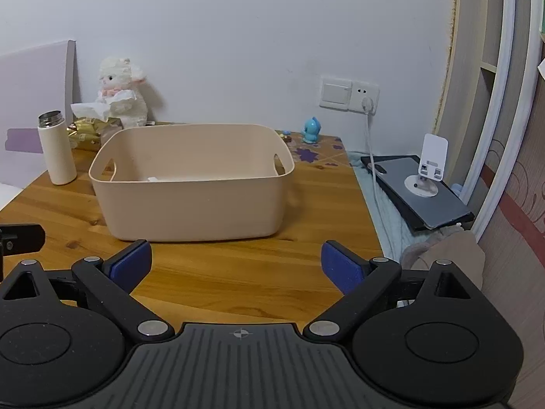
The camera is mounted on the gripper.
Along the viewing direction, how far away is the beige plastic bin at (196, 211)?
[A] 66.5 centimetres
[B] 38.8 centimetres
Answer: [B]
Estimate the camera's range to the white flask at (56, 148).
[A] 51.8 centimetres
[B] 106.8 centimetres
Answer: [A]
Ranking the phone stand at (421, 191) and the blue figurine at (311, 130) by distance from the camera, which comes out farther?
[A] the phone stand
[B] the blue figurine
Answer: [B]
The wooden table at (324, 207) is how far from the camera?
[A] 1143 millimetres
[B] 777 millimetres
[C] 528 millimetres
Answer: [C]
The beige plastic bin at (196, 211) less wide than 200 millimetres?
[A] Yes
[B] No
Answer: [B]
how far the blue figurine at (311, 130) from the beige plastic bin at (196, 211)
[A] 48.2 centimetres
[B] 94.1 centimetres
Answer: [A]
